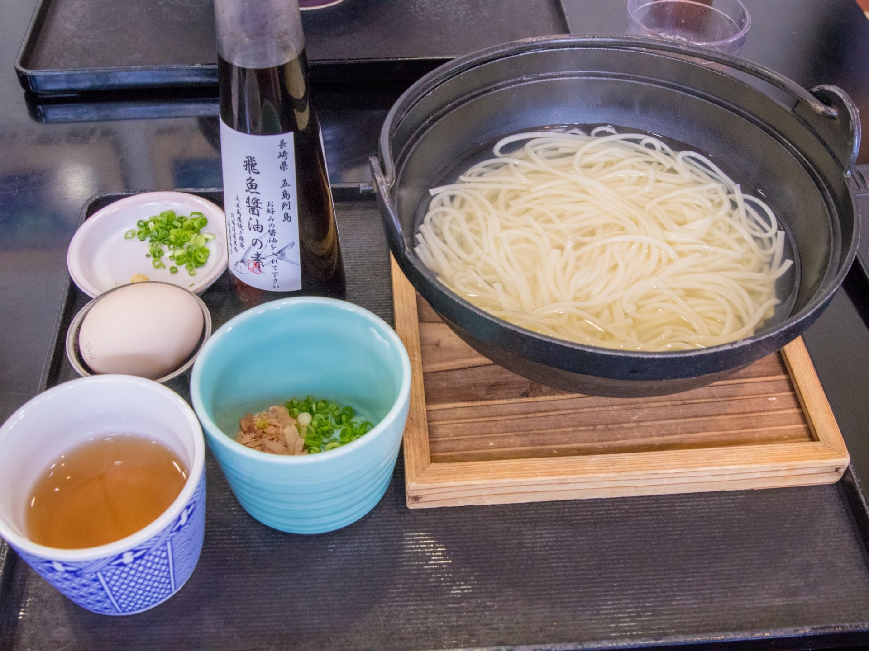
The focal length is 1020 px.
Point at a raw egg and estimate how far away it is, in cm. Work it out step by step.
Position in the image: (141, 330)
Edge pixels: (78, 346), (202, 314)
Apparent size = sqrt((202 - 78)^2 + (346 - 314)^2) = 128 px
Physical size ≈ 5.6 cm
Distance = focal length * physical size / apparent size = 1020 * 5.6 / 128 = 44.6 cm
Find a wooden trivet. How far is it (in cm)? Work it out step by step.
Position in the image: (600, 434)
Edge pixels: (409, 417), (844, 445)
Apparent size = sqrt((844 - 409)^2 + (445 - 417)^2) = 436 px
Physical size ≈ 19.1 cm
Distance = focal length * physical size / apparent size = 1020 * 19.1 / 436 = 44.7 cm
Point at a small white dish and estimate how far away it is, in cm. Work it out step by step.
Position in the image: (127, 256)
Edge pixels: (66, 256), (224, 232)
Apparent size = sqrt((224 - 66)^2 + (256 - 232)^2) = 160 px
Physical size ≈ 8.2 cm
Distance = focal length * physical size / apparent size = 1020 * 8.2 / 160 = 52.3 cm
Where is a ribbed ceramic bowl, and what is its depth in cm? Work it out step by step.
Position in the image: (303, 370)
Edge pixels: (291, 299), (321, 532)
Apparent size = sqrt((321 - 291)^2 + (532 - 299)^2) = 235 px
Physical size ≈ 9.7 cm
Distance = focal length * physical size / apparent size = 1020 * 9.7 / 235 = 42.1 cm
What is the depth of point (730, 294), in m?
0.472
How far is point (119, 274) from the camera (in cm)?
51.4
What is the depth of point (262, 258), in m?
0.455
